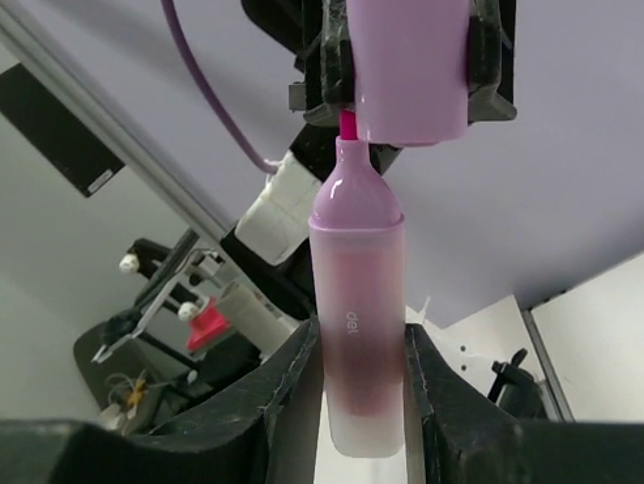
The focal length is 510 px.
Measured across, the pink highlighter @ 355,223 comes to 2.3 cm.
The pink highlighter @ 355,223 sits 12.4 cm from the camera.
